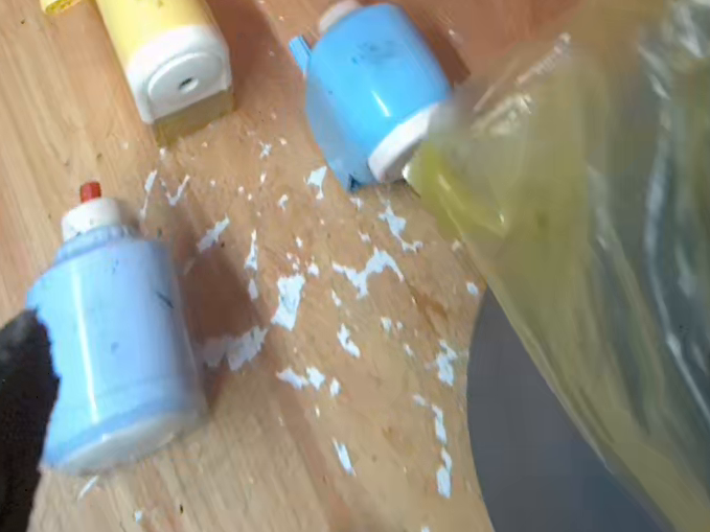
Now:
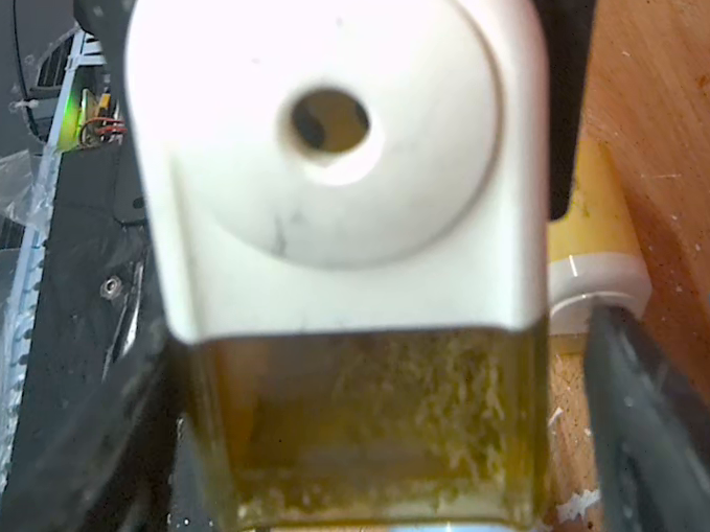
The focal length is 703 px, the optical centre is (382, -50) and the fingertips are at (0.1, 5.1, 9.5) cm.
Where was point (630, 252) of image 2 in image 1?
[201, 20]
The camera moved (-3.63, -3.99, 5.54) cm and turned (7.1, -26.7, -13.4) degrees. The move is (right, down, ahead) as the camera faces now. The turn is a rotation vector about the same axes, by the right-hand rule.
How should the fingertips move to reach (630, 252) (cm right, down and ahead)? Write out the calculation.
Match in image 1: (201, 20)
Lens distortion: small, but non-square pixels can throw off triangulation
Depth by eye ≈ 27.1 cm
Right of the camera ≈ 9.6 cm
Down from the camera ≈ 10.9 cm
From the fingertips = (right, down, depth) - fingertips = (9.6, 10.9, 27.1) - (0.1, 5.1, 9.5) = (9.5, 5.8, 17.6) cm
Would the fingertips close on that exact spot? no
